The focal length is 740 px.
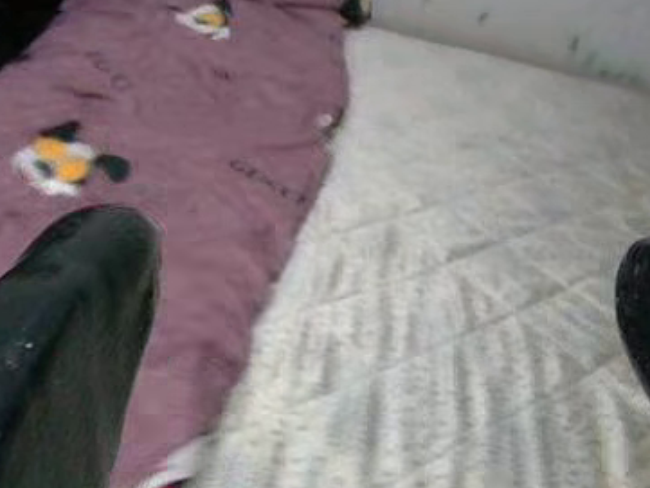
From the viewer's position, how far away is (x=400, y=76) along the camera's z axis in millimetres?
1185

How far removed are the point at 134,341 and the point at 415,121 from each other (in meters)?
0.997

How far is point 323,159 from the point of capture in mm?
895

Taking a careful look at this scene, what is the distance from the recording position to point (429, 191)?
906mm

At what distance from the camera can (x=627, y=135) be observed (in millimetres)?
1183

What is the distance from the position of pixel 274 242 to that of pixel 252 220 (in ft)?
0.109

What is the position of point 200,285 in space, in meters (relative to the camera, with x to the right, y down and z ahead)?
(-0.108, 0.036, 0.641)

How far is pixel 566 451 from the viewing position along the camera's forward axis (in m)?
0.604

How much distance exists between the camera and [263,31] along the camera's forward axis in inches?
44.12

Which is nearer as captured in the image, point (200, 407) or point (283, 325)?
point (200, 407)

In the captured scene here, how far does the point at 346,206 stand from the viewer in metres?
0.842

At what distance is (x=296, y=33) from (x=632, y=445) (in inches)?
31.03

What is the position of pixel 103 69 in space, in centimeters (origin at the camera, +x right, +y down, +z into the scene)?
(-28.3, -22.3, 93.4)

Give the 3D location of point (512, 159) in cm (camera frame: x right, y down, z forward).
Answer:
(26.4, -11.9, 102.7)

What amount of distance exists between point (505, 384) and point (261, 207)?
0.998 ft

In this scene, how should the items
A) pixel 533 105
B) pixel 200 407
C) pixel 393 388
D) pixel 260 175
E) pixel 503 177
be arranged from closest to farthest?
pixel 200 407, pixel 393 388, pixel 260 175, pixel 503 177, pixel 533 105

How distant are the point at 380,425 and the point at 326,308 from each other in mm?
139

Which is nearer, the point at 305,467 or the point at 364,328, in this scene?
the point at 305,467

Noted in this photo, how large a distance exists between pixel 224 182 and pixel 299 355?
23.9 cm

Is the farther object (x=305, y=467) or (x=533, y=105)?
(x=533, y=105)

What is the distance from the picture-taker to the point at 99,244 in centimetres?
8.7

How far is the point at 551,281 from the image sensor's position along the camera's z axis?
2.623ft

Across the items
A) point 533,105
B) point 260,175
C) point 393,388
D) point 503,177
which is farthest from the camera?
point 533,105
